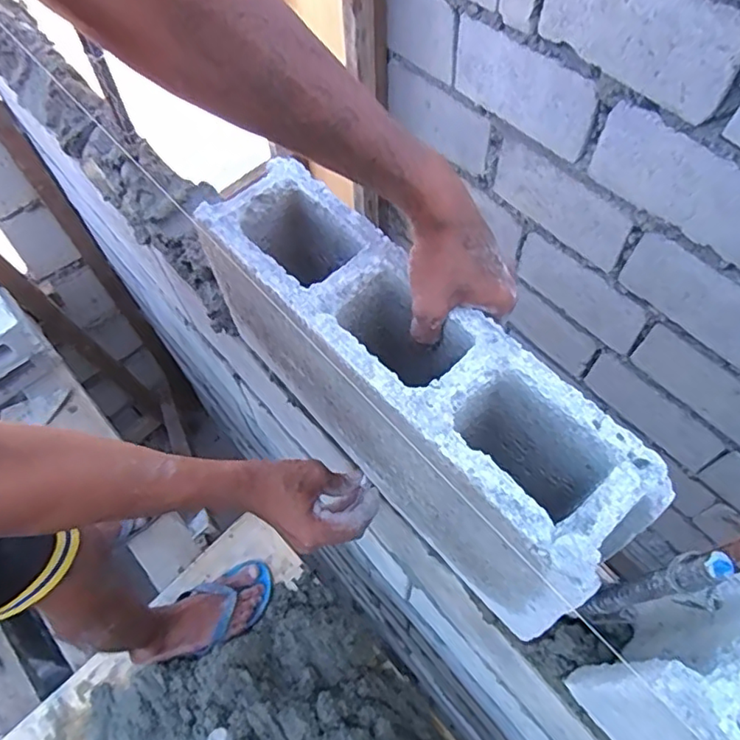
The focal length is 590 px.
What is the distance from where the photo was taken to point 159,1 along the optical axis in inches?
10.76

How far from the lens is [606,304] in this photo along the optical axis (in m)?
1.550

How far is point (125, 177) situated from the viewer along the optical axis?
0.732 m

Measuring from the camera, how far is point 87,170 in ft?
2.626

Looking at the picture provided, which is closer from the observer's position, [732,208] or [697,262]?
[732,208]

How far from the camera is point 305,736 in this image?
0.781 meters

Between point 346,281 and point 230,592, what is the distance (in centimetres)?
71.6

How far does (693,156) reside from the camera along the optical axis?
1.117 meters

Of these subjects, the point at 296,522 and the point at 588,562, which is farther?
the point at 296,522

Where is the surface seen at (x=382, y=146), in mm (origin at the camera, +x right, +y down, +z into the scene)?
(7, -128, 335)

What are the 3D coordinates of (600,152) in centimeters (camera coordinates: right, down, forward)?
(50.0, -47.1, 127.3)

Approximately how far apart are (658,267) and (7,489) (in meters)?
1.343

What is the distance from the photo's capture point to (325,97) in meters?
0.317

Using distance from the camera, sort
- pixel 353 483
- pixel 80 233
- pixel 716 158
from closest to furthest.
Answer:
pixel 353 483, pixel 716 158, pixel 80 233

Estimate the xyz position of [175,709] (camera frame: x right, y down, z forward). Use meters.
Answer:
(-0.288, 0.502, 0.866)

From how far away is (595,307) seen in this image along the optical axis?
5.235 feet

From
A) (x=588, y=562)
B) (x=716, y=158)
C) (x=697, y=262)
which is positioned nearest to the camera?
(x=588, y=562)

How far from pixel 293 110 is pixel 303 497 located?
0.318 meters

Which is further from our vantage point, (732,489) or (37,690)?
(732,489)

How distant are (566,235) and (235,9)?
1358 mm

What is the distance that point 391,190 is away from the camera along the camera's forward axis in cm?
35.4

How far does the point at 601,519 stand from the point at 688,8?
3.332ft

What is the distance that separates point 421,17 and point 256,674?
147.9cm
